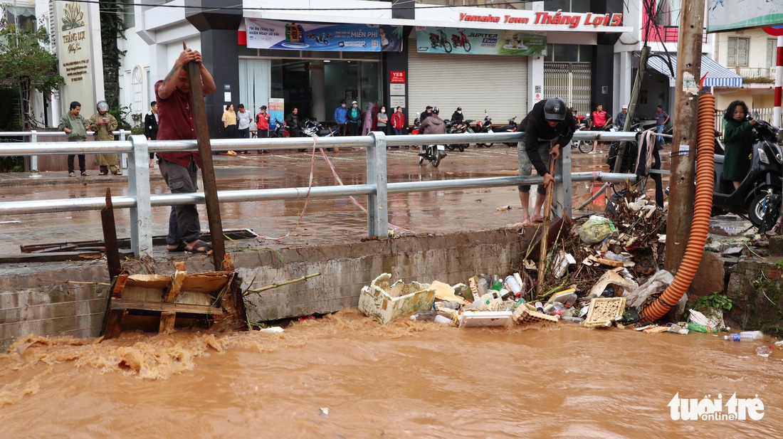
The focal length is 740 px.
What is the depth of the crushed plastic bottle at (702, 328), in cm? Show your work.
Edges: (687, 326), (717, 331)
Physical size ≈ 26.5 cm
Size in pixels = sqrt((717 - 687)^2 + (331 - 326)^2) = 30 px
Depth = focal length * physical size / size in pixels = 740 * 26.5 / 30 = 653.7 cm
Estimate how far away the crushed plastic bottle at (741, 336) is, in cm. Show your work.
Edges: (723, 337), (763, 335)
Physical size ≈ 32.9 cm
Size in pixels = sqrt((763 - 723)^2 + (337 - 335)^2) = 40 px
Depth = focal length * physical size / size in pixels = 740 * 32.9 / 40 = 608.6 cm
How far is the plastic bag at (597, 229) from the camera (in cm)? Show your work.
Edges: (583, 242), (609, 219)
Physical size ≈ 34.2 cm
Size in pixels = sqrt((609 - 583)^2 + (242 - 219)^2) = 35 px
Depth = focal length * physical size / size in pixels = 740 * 34.2 / 35 = 723.1 cm
